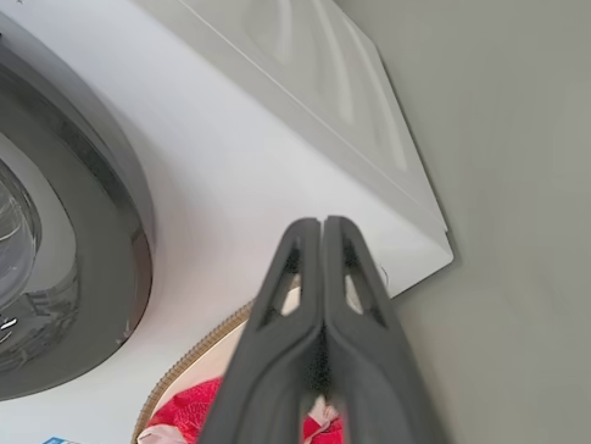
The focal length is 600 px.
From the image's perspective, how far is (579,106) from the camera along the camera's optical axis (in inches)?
22.67

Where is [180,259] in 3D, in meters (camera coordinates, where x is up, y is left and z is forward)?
(-0.032, 0.102, 0.548)

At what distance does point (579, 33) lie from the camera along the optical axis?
24.21 inches

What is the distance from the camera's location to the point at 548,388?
1.600 feet

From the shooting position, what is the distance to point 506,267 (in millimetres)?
562

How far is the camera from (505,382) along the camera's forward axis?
0.516 metres

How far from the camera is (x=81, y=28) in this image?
376mm

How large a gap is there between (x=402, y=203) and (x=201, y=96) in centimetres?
22.3

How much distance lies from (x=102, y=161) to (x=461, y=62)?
49.7 centimetres

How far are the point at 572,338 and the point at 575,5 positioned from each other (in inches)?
14.79

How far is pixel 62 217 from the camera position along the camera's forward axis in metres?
0.462

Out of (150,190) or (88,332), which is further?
(88,332)

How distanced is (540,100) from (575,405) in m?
0.308

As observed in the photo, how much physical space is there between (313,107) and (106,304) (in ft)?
0.803

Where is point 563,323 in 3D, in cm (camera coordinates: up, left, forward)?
(-8.2, -21.9, 50.0)

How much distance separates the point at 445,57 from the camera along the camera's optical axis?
29.85 inches

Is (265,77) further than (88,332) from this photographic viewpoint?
No

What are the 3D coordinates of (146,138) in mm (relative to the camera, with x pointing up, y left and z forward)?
(63, 111, 446)

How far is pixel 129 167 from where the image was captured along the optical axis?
1.472 ft

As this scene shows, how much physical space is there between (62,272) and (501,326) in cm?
37.9
